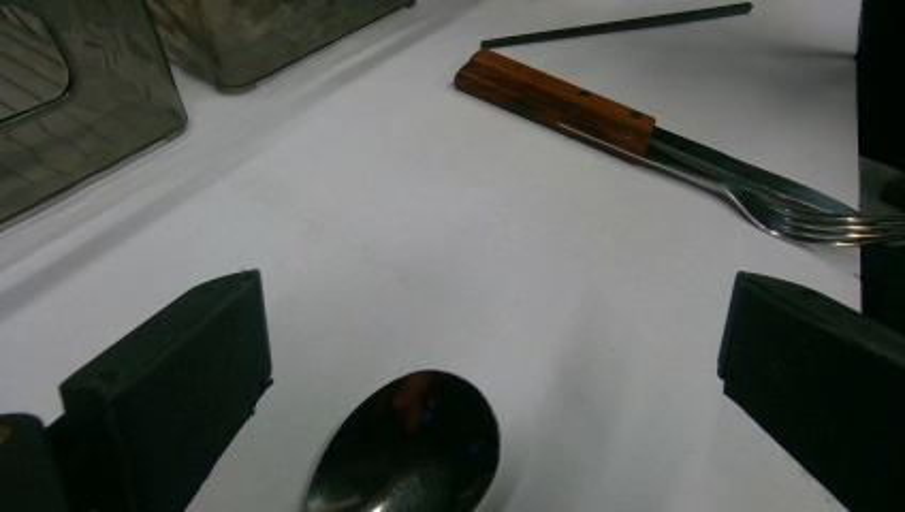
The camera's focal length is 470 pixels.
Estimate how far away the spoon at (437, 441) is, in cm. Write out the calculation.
Physical size ~ 4.0 cm
Edges: (331, 441), (498, 441)
Apparent size = 498 - 331 = 167 px
Distance from the camera = focal length * physical size / apparent size = 470 * 4.0 / 167 = 11.3 cm
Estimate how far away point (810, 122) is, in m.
0.260
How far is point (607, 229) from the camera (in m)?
0.185
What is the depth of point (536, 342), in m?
0.148
